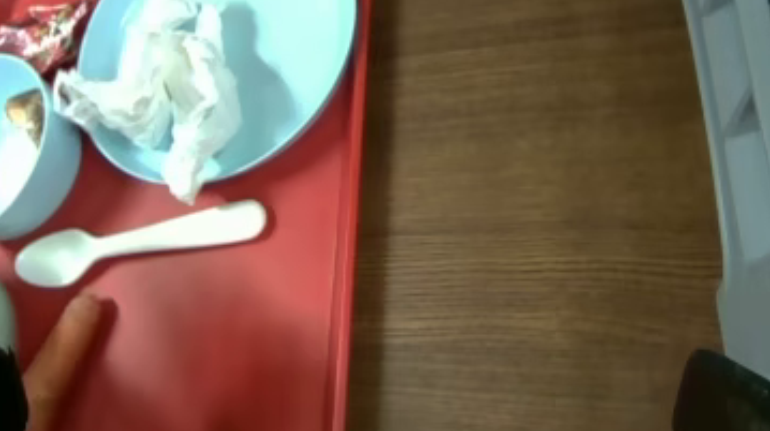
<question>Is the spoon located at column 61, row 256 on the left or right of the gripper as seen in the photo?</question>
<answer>left</answer>
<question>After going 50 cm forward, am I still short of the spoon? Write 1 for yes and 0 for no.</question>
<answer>0</answer>
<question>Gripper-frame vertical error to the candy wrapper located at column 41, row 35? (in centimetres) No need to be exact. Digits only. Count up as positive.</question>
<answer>-7</answer>
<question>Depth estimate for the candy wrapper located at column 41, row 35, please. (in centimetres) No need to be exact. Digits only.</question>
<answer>47</answer>
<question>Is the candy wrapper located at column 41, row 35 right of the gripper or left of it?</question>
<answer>left</answer>
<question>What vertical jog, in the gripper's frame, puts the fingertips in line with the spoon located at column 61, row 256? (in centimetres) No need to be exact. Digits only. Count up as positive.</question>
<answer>-16</answer>
